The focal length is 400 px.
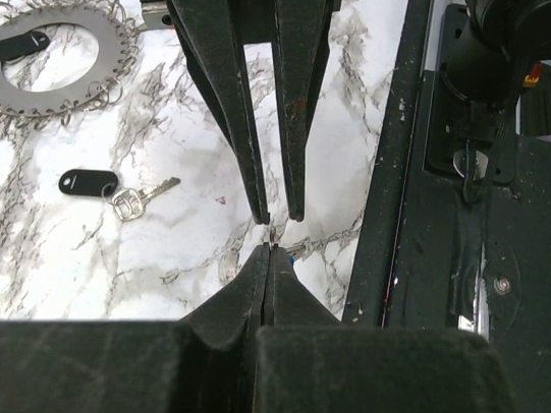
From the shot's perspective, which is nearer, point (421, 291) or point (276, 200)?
point (421, 291)

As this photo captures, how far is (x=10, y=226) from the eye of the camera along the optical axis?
0.985 ft

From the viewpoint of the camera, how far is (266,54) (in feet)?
1.226

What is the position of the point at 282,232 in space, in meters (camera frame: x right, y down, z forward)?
(0.005, 0.019, 0.297)

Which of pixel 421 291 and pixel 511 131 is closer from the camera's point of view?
pixel 421 291

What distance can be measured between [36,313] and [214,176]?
15.6 centimetres

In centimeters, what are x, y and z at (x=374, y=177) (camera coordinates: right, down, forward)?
(8.0, -2.3, 32.1)

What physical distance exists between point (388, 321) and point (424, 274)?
45 mm

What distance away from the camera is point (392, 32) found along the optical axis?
387 millimetres

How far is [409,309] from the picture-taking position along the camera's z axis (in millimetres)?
275

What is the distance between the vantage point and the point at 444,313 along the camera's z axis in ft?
0.893

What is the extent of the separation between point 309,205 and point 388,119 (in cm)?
11.2

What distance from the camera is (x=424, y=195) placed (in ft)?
1.021

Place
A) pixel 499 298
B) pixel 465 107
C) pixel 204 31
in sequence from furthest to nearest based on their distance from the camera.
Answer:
pixel 465 107
pixel 499 298
pixel 204 31

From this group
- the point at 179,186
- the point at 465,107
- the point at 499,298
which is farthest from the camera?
the point at 465,107

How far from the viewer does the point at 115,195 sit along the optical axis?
30.6cm

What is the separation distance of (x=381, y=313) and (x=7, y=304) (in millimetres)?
257

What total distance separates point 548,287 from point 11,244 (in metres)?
0.388

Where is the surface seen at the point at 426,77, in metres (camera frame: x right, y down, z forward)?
(0.139, -0.119, 0.362)

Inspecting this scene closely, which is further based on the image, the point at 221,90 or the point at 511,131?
the point at 511,131

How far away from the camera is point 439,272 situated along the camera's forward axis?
0.285 metres

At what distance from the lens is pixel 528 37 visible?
247 mm

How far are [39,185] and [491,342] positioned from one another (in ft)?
1.149
